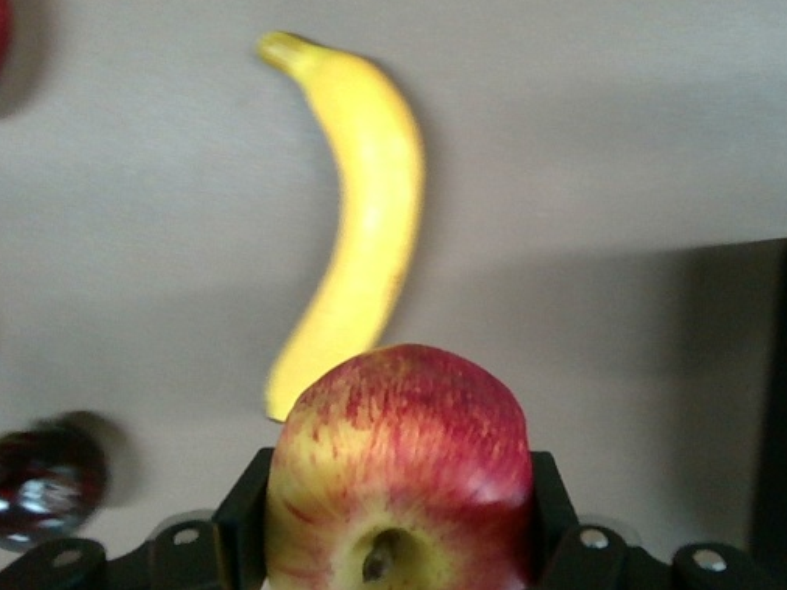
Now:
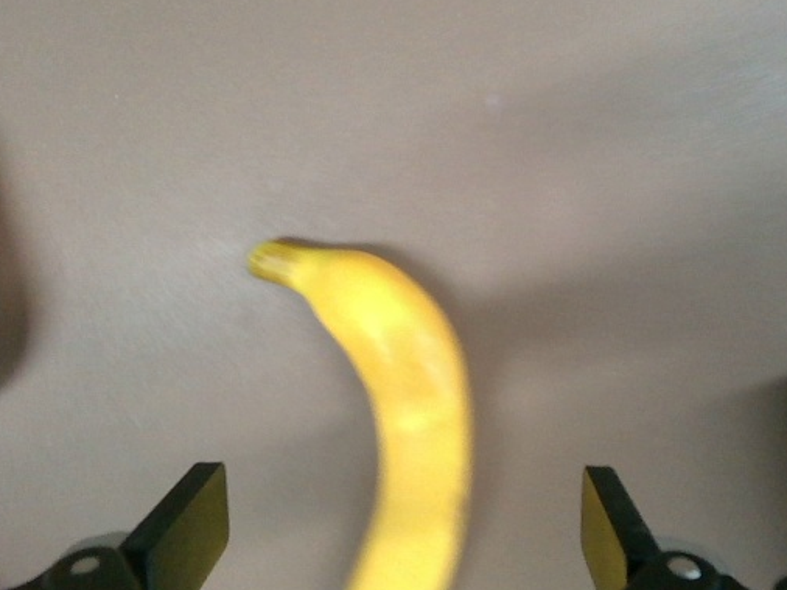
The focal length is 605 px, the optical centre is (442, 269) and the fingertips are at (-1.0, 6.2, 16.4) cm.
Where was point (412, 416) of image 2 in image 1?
[374, 199]
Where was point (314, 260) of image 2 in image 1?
[316, 54]
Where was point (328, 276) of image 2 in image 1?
[326, 68]
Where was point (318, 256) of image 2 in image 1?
[319, 51]
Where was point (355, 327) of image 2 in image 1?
[340, 114]
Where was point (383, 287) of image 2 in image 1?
[372, 88]
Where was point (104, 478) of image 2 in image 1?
[92, 215]
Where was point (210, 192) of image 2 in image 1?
out of view
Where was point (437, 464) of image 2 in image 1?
[387, 242]
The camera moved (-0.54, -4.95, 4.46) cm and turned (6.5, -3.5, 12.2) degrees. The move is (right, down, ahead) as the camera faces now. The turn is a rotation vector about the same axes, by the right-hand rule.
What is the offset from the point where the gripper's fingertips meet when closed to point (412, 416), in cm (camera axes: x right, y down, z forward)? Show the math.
Match in image 1: (374, 199)
Lens distortion: small
Without the rotation = (374, 199) rotated by (-6.5, 3.5, -12.2) degrees = (405, 279)
Parallax in y = 279 - 416 = -137 px
Pixels from centre = 279 - 269 = 10 px
Depth = (focal length · move down - pixels from centre · move ahead) / parallax = (605 · (-4.95) - 10 · 4.46) / (-137) = (-2994.75 - 44.6) / (-137) = -3039.35 / (-137) = 22.2 cm
Right of the camera = (x - centre x) · depth / focal length = (412 - 442) · 22.2 / 605 = -1.1 cm
Down from the camera = (y - centre y) · depth / focal length = (416 - 269) · 22.2 / 605 = 5.4 cm
Offset = (right, down, depth) - fingertips = (-1.1, 5.4, 22.2) - (-1.0, 6.2, 16.4) = (-0.1, -0.8, 5.8) cm
If I closed now, would that point be between the fingertips? no
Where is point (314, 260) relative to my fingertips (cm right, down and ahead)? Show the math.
Match in image 1: (316, 54)
Lens distortion: small
Without the rotation = (316, 54) rotated by (-6.5, 3.5, -12.2) degrees = (324, 156)
Parallax in y = 156 - 260 = -104 px
Pixels from centre = 156 - 269 = -113 px
Depth = (focal length · move down - pixels from centre · move ahead) / parallax = (605 · (-4.95) - (-113) · 4.46) / (-104) = (-2994.75 - (-503.98)) / (-104) = -2490.77 / (-104) = 23.9 cm
Right of the camera = (x - centre x) · depth / focal length = (314 - 442) · 23.9 / 605 = -5.1 cm
Down from the camera = (y - centre y) · depth / focal length = (260 - 269) · 23.9 / 605 = -0.4 cm
Offset = (right, down, depth) - fingertips = (-5.1, -0.4, 23.9) - (-1.0, 6.2, 16.4) = (-4.1, -6.6, 7.5) cm
If I closed now, would that point be between the fingertips? no
